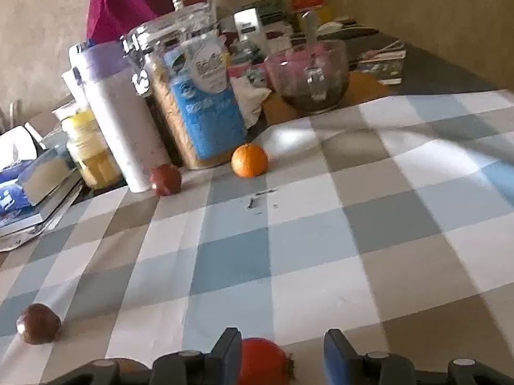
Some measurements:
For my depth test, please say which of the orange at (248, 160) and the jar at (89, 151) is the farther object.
jar

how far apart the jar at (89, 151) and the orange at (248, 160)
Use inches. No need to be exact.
10

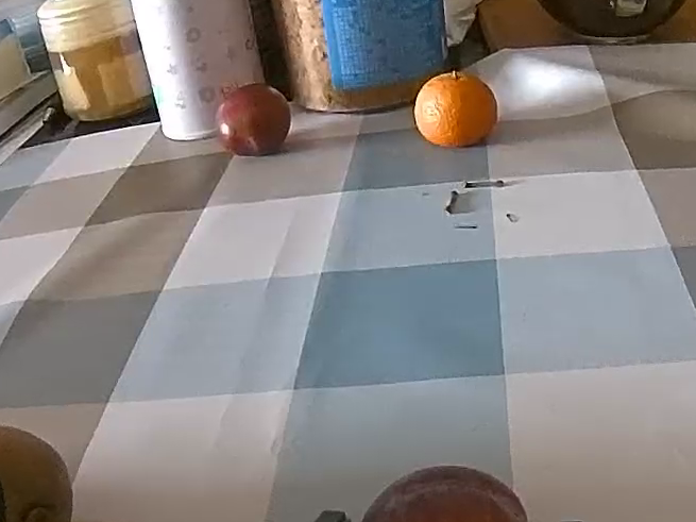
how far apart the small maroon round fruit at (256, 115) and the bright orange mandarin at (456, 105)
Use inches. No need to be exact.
4

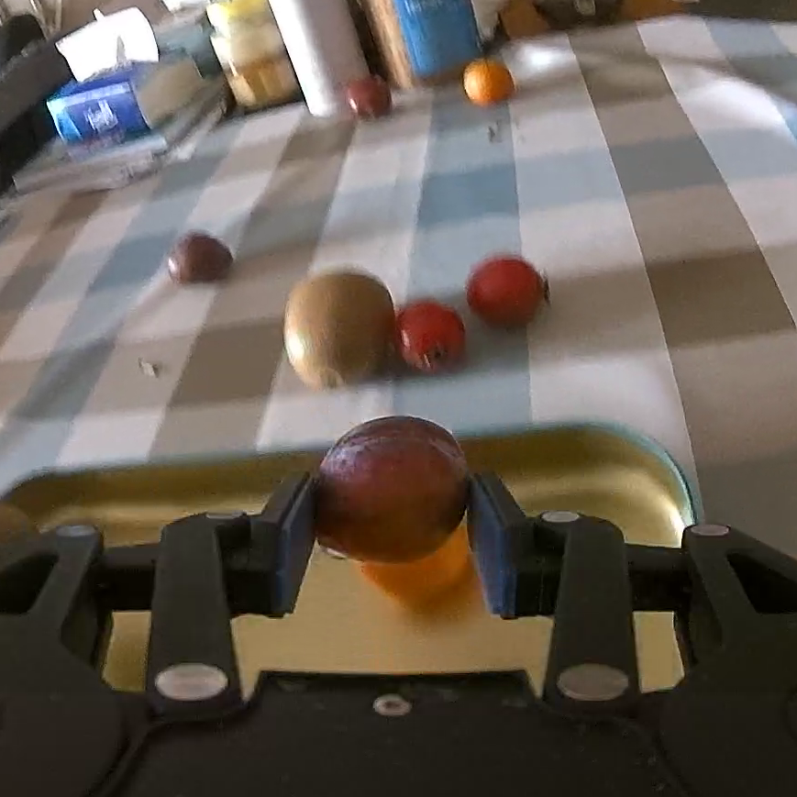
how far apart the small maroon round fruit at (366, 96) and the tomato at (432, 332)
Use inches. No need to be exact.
12

